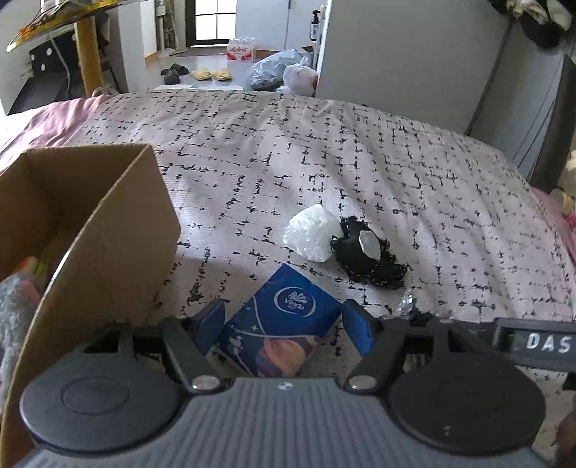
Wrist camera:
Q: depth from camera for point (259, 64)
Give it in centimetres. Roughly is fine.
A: It's about 136 centimetres away.
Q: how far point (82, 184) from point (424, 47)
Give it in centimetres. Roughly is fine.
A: Estimated: 148 centimetres.
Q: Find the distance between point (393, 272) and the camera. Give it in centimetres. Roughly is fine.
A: Somewhere near 20 centimetres.
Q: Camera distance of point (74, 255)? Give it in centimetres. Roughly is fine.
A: I'd estimate 8 centimetres.
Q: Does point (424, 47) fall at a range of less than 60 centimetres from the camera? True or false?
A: false
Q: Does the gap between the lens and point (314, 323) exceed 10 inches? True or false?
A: false
